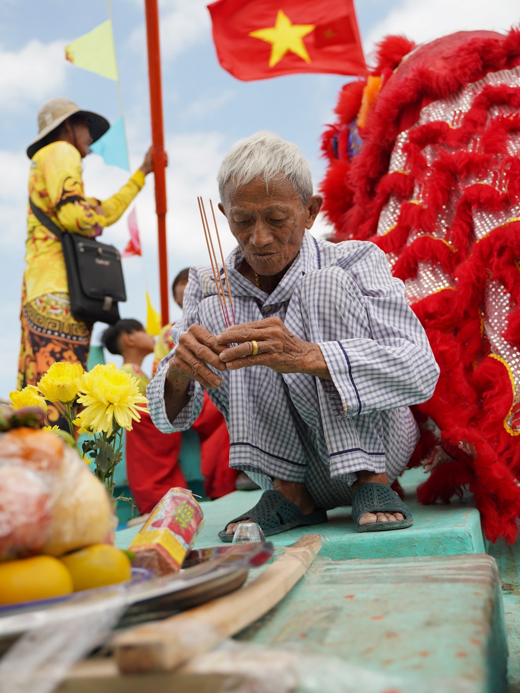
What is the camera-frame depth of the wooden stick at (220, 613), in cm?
55.3
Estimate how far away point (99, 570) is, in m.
0.63
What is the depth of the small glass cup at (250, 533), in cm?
115.3
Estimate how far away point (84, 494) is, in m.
0.63
